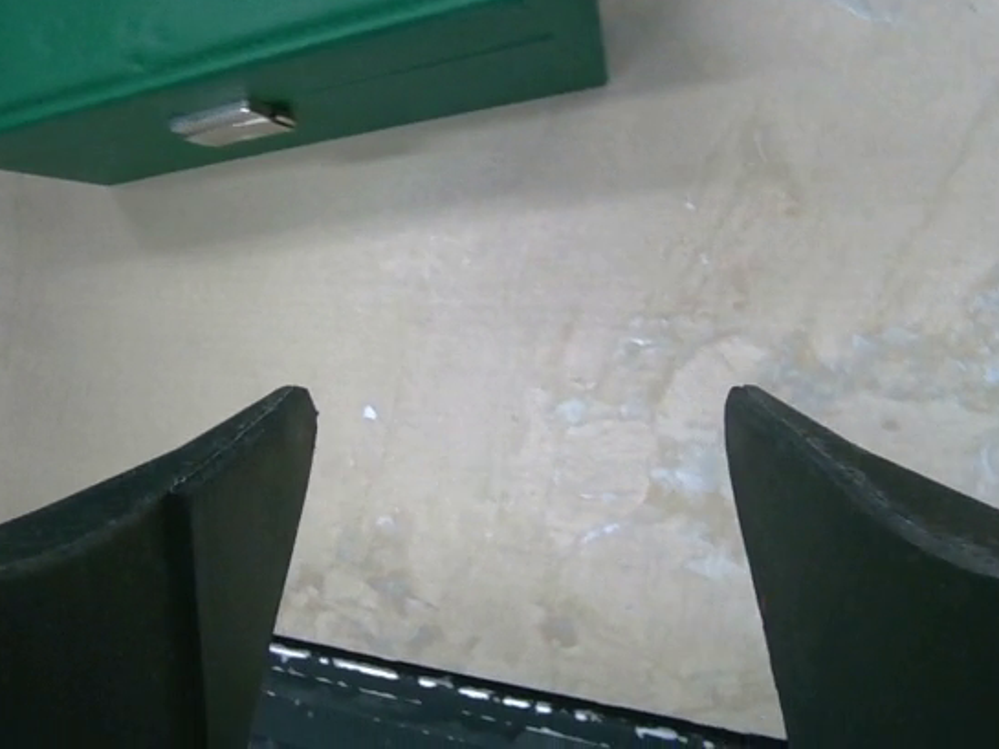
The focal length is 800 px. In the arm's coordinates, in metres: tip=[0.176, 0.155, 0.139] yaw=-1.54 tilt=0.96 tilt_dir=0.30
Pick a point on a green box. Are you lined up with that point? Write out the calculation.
Green box: pixel (352, 2)
Where the gripper would land if lowered vertically: (659, 372)
Gap right in the picture: about -0.059 m
Gap up in the picture: about 0.100 m
Picture right, in the arm's axes = (cos(yaw), sin(yaw)) = (cos(-1.54), sin(-1.54)) = (0.031, -1.000)
Picture up, in the arm's axes = (-sin(yaw), cos(yaw)) = (1.000, 0.031)
Move = gap right * picture right + gap up * picture up = -0.059 * (0.031, -1.000) + 0.100 * (1.000, 0.031) = (0.098, 0.062) m
New position = tip + move = (0.176, 0.155) + (0.098, 0.062) = (0.274, 0.217) m
Length of the move = sqrt(0.098^2 + 0.062^2) = 0.116 m
Lined up (within 0.02 m)? 0.116 >= 0.02, so no
